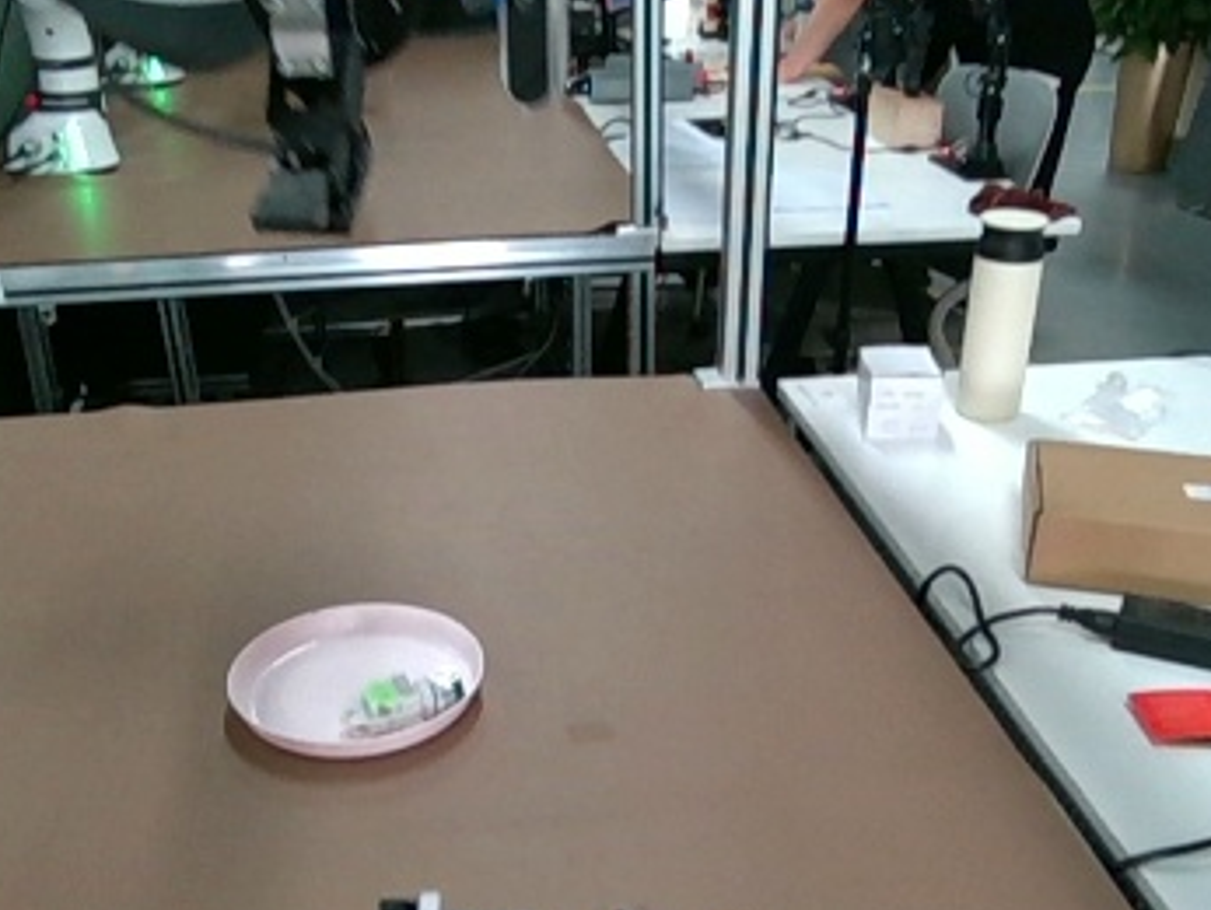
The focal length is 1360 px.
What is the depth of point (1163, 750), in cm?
90.6
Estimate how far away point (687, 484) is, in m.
1.284
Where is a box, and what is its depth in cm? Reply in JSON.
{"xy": [1188, 530], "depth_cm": 105.7}
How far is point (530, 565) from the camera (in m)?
1.148
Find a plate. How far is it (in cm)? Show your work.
Pixel: (295, 680)
Endpoints: (229, 680), (481, 680)
Size in the image = 481 − 229 = 252 px
True size ≈ 18.1 cm
Depth = focal length × true size / size in the image = 1360 × 18.1 / 252 = 97.7 cm
